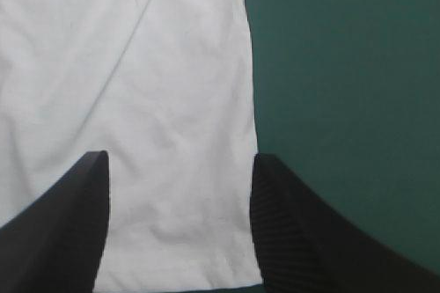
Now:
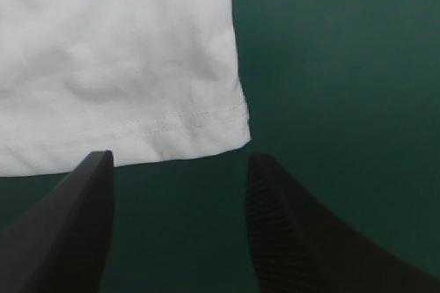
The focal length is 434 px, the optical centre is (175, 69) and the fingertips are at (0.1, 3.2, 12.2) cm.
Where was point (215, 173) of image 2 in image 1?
out of view
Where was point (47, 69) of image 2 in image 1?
[141, 217]
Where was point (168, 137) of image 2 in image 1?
[217, 271]
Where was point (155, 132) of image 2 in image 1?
[208, 267]
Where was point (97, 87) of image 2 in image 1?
[172, 232]
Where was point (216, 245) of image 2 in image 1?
out of view
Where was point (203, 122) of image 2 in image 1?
[241, 261]
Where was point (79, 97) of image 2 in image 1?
[159, 239]
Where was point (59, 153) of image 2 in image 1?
[143, 279]
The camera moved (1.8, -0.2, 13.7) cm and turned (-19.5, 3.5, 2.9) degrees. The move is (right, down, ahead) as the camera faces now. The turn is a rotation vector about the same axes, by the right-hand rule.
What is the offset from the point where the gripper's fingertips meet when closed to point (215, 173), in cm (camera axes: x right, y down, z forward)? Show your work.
Same point in image 1: out of view, so can't triangulate
Depth ≈ 22.1 cm
Right of the camera = (x − centre x) × depth ÷ focal length = (215 − 175) × 22.1 ÷ 434 = 2.0 cm
Down from the camera = (y − centre y) × depth ÷ focal length = (173 − 69) × 22.1 ÷ 434 = 5.3 cm
Offset = (right, down, depth) − fingertips = (2.0, 5.3, 22.1) − (0.1, 3.2, 12.2) = (1.9, 2.1, 9.9) cm
Would closing now pinch that exact spot? no
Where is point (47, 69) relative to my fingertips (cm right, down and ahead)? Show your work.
Same point in image 1: (141, 217)
Lens distortion: small
Corrected for the turn = (141, 217) rotated by (19.5, -3.5, -2.9) degrees = (120, 66)
Shift in x = 120 − 47 = 73 px
Pixels from centre = 120 − 175 = -55 px
Depth = (focal length × move right − pixels from centre × move ahead) ÷ shift = (434 × 1.8 − (-55) × 13.7) ÷ 73 = (781.2 − (-753.5)) ÷ 73 = 1534.7 ÷ 73 = 21.0 cm
Right of the camera = (x − centre x) × depth ÷ focal length = (47 − 175) × 21.0 ÷ 434 = -6.2 cm
Down from the camera = (y − centre y) × depth ÷ focal length = (69 − 69) × 21.0 ÷ 434 = 0.0 cm
Offset = (right, down, depth) − fingertips = (-6.2, 0.0, 21.0) − (0.1, 3.2, 12.2) = (-6.3, -3.2, 8.8) cm
Would closing now pinch that exact spot? no
